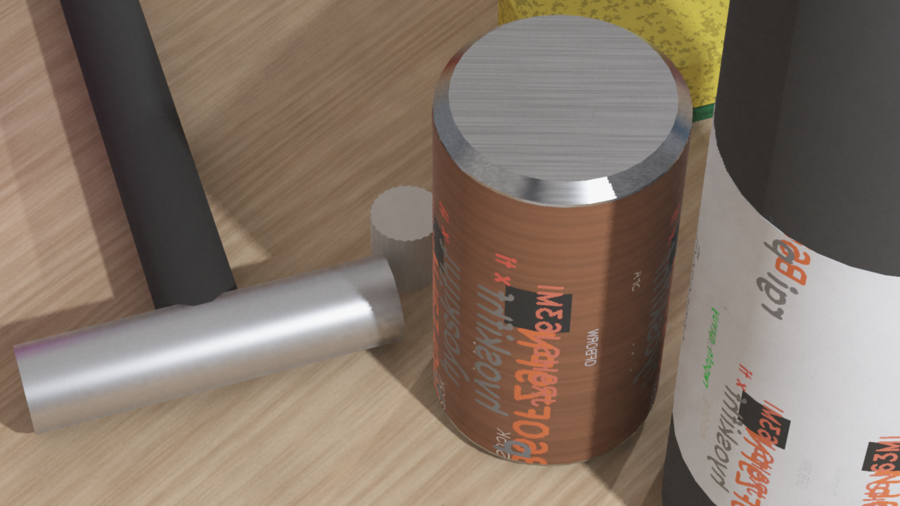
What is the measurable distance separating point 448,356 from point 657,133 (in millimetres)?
102

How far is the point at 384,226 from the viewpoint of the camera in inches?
25.90

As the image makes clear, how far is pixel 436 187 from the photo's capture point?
0.572 m

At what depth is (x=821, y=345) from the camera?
504mm

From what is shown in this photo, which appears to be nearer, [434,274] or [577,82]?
[577,82]

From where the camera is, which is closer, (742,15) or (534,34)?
(742,15)

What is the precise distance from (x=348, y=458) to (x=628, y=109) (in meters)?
0.144

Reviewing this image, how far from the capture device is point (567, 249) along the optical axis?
55.3 centimetres

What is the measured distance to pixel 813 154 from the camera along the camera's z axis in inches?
18.22

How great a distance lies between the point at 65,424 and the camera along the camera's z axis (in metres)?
0.630

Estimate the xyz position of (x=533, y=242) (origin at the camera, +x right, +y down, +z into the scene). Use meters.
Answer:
(0.021, -0.003, 0.552)

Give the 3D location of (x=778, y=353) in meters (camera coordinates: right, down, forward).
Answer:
(0.077, 0.023, 0.515)

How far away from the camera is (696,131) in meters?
0.716

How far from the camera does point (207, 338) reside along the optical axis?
63.1 centimetres

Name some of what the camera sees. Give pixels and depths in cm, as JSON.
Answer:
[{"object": "can", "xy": [555, 234], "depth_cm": 54.9}, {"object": "cap", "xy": [404, 235], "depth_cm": 65.6}]

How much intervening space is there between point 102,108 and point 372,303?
0.388 feet

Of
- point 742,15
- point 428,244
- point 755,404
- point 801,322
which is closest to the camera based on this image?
point 742,15
